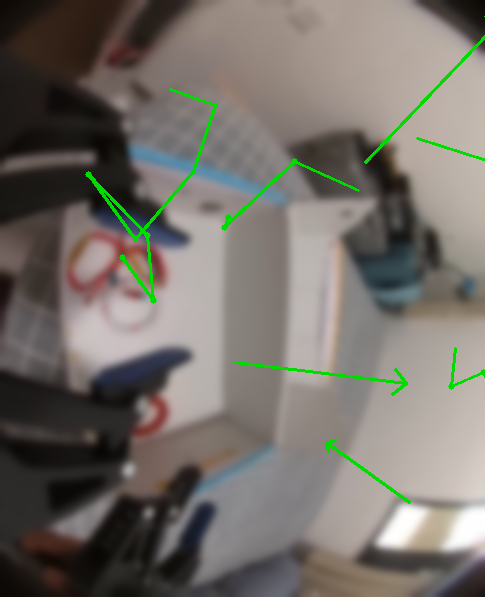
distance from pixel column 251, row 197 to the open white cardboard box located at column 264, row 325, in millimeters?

159 mm

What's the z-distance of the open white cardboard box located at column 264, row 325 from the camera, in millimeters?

298 mm

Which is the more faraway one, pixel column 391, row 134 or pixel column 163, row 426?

pixel column 391, row 134

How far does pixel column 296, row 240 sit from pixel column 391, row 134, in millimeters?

614 mm

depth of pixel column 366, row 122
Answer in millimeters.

532 mm

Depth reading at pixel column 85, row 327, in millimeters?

218 mm

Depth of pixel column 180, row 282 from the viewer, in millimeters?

303 mm

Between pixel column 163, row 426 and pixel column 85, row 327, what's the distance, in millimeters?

185 mm

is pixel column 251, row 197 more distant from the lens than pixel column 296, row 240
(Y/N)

N

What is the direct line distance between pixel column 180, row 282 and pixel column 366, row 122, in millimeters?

823 mm

